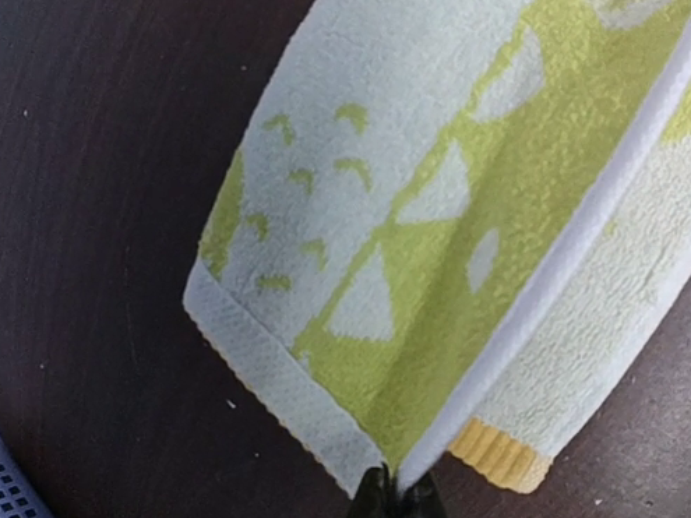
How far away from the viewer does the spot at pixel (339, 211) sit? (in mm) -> 135 mm.
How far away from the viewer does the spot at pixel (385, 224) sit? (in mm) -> 129 mm.
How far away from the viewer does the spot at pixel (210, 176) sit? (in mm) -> 159 mm.
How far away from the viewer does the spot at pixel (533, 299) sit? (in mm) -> 111 mm.
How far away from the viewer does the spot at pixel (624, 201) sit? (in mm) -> 100 mm.
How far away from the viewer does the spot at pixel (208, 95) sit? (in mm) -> 156 mm.
